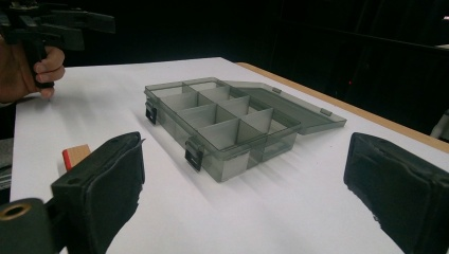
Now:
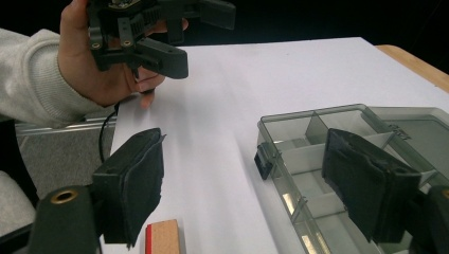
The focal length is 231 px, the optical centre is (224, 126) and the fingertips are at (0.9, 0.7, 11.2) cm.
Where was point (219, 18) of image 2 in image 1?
[104, 26]
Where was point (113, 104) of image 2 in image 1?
[11, 102]
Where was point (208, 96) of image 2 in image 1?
[104, 92]
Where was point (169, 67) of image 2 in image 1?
[70, 40]
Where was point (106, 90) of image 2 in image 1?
[3, 86]
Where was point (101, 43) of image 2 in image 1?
[9, 23]
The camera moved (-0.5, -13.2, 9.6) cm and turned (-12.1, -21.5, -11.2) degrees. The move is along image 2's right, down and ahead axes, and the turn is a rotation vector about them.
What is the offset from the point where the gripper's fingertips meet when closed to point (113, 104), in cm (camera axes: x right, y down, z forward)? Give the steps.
Match in image 1: (11, 102)
Lens distortion: small
Corrected for the turn = (11, 102) rotated by (12.1, 21.5, 11.2) degrees = (138, 34)
Shift in y = 34 - 104 = -70 px
Pixels from centre = 34 - 126 = -92 px
Depth = (focal length * move down - pixels from centre * move ahead) / shift = (231 * (-13.2) - (-92) * 9.6) / (-70) = (-3049.2 - (-883.2)) / (-70) = -2166 / (-70) = 30.9 cm
Right of the camera = (x - centre x) * depth / focal length = (113 - 224) * 30.9 / 231 = -14.8 cm
Down from the camera = (y - centre y) * depth / focal length = (104 - 126) * 30.9 / 231 = -2.9 cm
From the fingertips = (right, down, depth) - fingertips = (-14.8, -2.9, 30.9) - (0.9, 0.7, 11.2) = (-15.7, -3.6, 19.7) cm
If I closed now, would that point be between the fingertips? no
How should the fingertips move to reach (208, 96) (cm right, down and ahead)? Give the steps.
Match in image 1: (104, 92)
Lens distortion: small
Corrected for the turn = (104, 92) rotated by (12.1, 21.5, 11.2) degrees = (209, 32)
Shift in y = 32 - 96 = -64 px
Pixels from centre = 32 - 126 = -94 px
Depth = (focal length * move down - pixels from centre * move ahead) / shift = (231 * (-13.2) - (-94) * 9.6) / (-64) = (-3049.2 - (-902.4)) / (-64) = -2146.8 / (-64) = 33.5 cm
Right of the camera = (x - centre x) * depth / focal length = (208 - 224) * 33.5 / 231 = -2.3 cm
Down from the camera = (y - centre y) * depth / focal length = (96 - 126) * 33.5 / 231 = -4.4 cm
From the fingertips = (right, down, depth) - fingertips = (-2.3, -4.4, 33.5) - (0.9, 0.7, 11.2) = (-3.2, -5.1, 22.3) cm
If I closed now, would that point be between the fingertips? no
